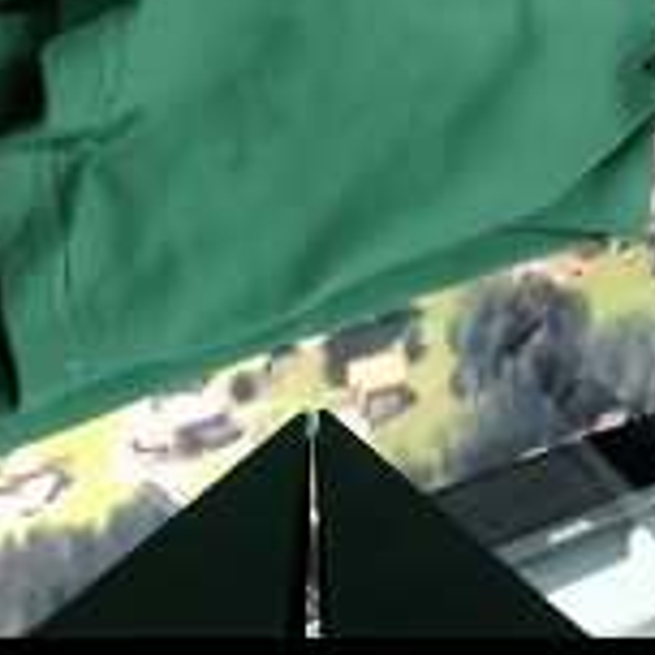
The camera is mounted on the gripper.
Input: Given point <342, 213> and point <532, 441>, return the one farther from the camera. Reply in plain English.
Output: Between point <342, 213> and point <532, 441>, the one lying at greater depth is point <532, 441>.
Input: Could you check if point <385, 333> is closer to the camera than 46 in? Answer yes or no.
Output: yes
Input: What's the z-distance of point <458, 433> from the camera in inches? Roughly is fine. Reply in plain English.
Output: The distance between the camera and point <458, 433> comes out to 20 in.
